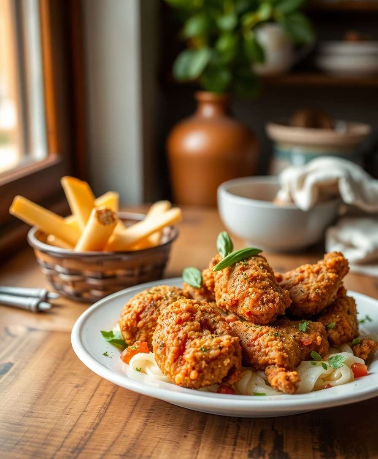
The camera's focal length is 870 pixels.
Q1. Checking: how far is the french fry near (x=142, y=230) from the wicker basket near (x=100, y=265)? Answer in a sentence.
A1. Taking depth into account, the french fry near (x=142, y=230) and the wicker basket near (x=100, y=265) are 62 mm apart.

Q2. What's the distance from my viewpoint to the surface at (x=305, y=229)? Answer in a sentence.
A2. From where the picture was taken, the surface at (x=305, y=229) is about 1070 mm away.

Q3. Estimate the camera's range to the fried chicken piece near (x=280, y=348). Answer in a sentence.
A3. The fried chicken piece near (x=280, y=348) lies at roughly 705 mm from the camera.

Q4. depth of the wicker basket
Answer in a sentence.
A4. The camera is separated from the wicker basket by 886 mm.

